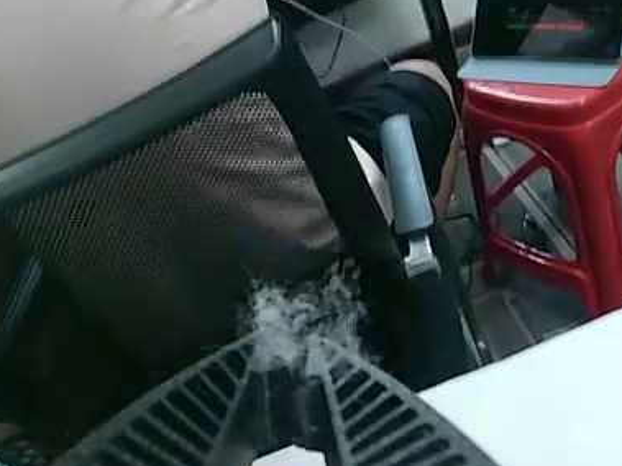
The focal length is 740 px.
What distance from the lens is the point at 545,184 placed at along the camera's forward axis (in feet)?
4.59

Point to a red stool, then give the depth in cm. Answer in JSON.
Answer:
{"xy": [585, 135], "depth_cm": 93.7}

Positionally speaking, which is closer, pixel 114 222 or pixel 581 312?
pixel 114 222

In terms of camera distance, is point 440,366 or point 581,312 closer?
point 440,366

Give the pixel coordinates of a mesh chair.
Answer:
(127, 228)

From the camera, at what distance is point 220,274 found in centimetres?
57.1

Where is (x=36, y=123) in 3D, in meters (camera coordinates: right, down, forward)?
(-0.227, -0.090, 0.612)

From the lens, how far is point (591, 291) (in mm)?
1111

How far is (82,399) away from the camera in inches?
25.46

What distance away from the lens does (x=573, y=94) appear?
0.94 metres

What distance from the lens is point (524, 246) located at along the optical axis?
1.21 metres

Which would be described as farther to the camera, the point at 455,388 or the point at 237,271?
the point at 237,271

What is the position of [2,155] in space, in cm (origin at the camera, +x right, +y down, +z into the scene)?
(-26.6, -6.7, 63.7)

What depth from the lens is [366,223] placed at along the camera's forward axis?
1.803 feet

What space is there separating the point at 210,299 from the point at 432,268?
179 millimetres

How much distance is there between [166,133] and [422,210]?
26.6 cm

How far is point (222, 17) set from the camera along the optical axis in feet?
2.03

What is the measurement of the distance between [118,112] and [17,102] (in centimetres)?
23.7

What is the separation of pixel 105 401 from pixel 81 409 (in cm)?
2.2
